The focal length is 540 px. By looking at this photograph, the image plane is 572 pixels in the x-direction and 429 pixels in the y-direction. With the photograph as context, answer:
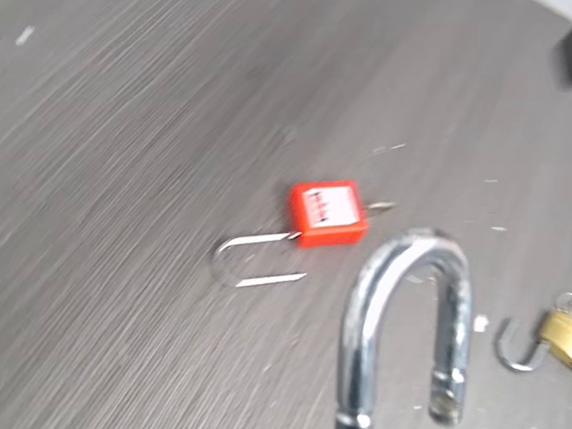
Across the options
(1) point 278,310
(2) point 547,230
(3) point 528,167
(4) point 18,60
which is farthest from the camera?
(3) point 528,167

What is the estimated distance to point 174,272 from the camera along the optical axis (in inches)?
13.55

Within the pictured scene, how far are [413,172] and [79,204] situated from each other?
25.2cm

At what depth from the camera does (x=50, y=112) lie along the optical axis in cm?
38.5

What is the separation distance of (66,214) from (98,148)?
0.179 feet

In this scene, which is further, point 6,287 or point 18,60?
point 18,60

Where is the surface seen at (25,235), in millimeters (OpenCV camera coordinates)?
(-164, 13, 334)

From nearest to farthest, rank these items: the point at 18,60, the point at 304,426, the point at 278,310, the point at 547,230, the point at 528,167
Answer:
the point at 304,426 → the point at 278,310 → the point at 18,60 → the point at 547,230 → the point at 528,167

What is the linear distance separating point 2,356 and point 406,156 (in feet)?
1.040

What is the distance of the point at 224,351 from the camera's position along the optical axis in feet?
1.068

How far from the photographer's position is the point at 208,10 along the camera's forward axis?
0.476 m

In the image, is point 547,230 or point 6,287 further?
point 547,230

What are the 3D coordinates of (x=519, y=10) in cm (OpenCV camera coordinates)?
(23.7, -19.2, 57.9)

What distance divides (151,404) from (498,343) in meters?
0.235

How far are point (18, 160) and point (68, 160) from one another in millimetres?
32

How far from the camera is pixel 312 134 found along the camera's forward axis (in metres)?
0.431

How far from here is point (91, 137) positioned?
0.382 m

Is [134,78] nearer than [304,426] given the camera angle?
No

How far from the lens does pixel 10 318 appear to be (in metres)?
0.306

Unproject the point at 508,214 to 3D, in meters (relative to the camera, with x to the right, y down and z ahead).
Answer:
(0.175, 0.002, 0.437)

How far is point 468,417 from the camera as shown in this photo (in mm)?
342

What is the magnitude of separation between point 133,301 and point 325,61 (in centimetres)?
26.1

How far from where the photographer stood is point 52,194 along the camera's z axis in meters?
0.353
